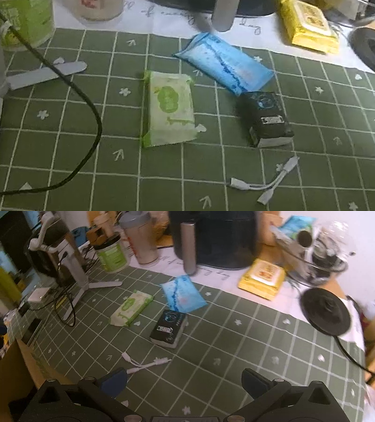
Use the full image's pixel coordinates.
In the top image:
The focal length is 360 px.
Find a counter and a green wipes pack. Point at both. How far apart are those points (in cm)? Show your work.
Counter: pixel (146, 201), depth ~ 37.0 cm
Green wipes pack: pixel (170, 110), depth ~ 41.4 cm
Offset in the image plane ~ 10.3 cm
Depth offset = 41.4 - 37.0 = 4.4 cm
Straight-line distance = sqrt(offset in the image plane**2 + depth offset**2) = sqrt(10.3**2 + 4.4**2) = 11.2 cm
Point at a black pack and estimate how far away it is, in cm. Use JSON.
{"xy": [266, 119], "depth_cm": 42.8}
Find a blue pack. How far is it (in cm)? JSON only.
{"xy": [223, 66], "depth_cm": 48.5}
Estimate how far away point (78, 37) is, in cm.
48.8
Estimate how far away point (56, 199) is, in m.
0.351
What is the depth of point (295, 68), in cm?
53.9
